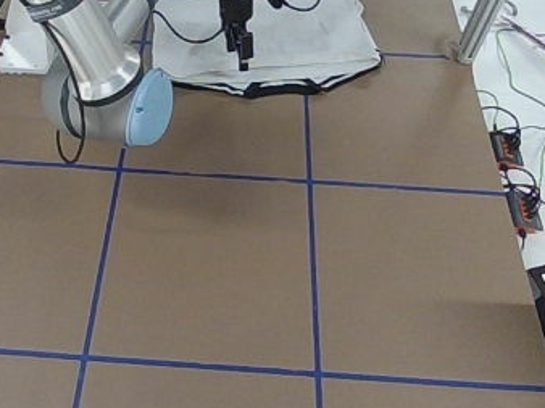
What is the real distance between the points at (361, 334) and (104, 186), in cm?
58.0
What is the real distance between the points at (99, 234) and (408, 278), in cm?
59.6
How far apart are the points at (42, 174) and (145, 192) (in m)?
0.22
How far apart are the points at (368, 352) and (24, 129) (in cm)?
84.6
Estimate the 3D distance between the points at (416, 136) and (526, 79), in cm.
48.4
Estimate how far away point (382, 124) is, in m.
1.33
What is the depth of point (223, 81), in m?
1.40
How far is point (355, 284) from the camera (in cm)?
110.9
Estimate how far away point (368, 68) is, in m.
1.41
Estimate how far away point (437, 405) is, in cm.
98.0
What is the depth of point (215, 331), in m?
1.05
